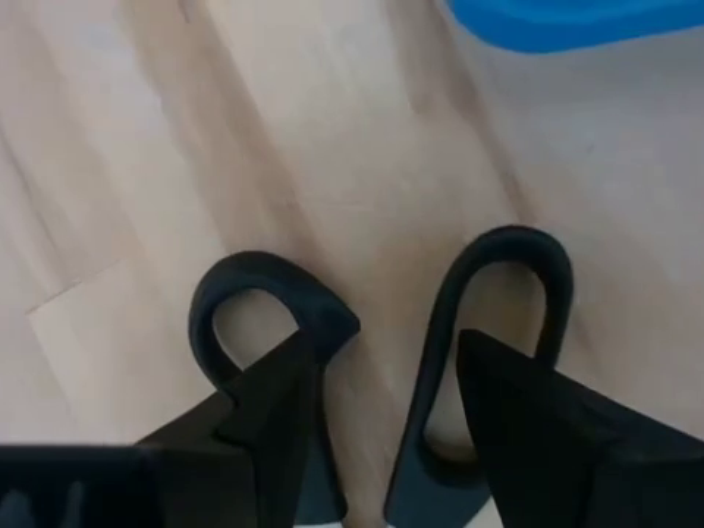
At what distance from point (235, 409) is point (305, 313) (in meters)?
0.037

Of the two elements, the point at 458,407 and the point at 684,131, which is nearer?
the point at 684,131

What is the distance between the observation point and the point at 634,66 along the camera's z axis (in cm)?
8.9

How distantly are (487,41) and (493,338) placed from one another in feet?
0.191

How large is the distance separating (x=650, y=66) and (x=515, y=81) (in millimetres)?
24

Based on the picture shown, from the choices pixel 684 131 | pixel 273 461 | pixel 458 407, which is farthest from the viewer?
pixel 458 407

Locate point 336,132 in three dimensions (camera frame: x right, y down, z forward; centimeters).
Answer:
(-0.3, -2.7, 10.0)

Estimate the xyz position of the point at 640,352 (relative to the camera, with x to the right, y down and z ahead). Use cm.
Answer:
(5.7, 1.8, 9.5)

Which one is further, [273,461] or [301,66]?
[301,66]

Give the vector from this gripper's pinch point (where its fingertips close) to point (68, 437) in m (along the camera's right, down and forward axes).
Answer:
(-0.083, 0.028, 0.015)

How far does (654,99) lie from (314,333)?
0.080m

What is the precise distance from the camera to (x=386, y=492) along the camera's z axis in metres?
0.111

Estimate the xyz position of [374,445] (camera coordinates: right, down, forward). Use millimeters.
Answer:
(5, 42, 110)

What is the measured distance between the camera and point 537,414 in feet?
0.230

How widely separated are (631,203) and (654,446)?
0.052 meters

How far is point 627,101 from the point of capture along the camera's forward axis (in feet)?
0.295

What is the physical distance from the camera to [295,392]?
8.1cm

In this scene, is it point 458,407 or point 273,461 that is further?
point 458,407

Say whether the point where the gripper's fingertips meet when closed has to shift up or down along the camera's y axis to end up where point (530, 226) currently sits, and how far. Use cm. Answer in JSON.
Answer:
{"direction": "up", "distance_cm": 2.6}

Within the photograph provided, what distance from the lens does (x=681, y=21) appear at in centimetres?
8.5

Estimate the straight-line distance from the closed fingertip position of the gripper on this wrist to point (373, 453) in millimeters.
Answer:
25

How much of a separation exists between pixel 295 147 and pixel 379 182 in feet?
0.064

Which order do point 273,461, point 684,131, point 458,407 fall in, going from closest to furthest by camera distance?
point 273,461 < point 684,131 < point 458,407

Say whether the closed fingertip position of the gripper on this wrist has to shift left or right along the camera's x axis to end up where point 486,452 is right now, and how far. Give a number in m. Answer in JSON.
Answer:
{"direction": "right", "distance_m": 0.018}

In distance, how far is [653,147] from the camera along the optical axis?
0.295 ft

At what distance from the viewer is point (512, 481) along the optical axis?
0.080m

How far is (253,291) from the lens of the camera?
0.365ft
